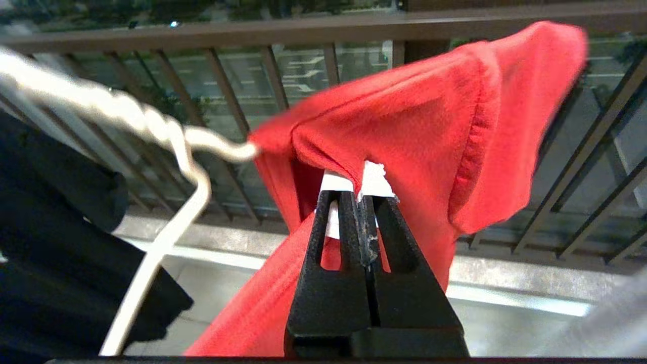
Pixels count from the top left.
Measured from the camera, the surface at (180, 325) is 133 cm away.
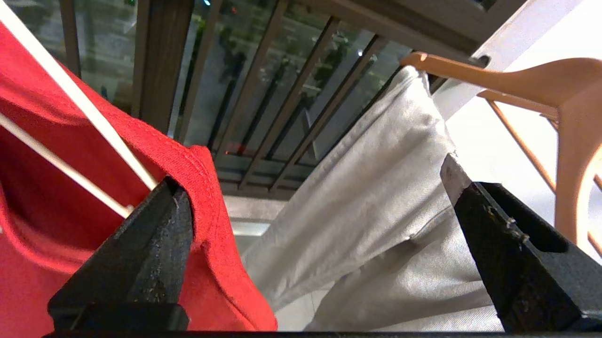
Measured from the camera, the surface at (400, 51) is 81 cm away.
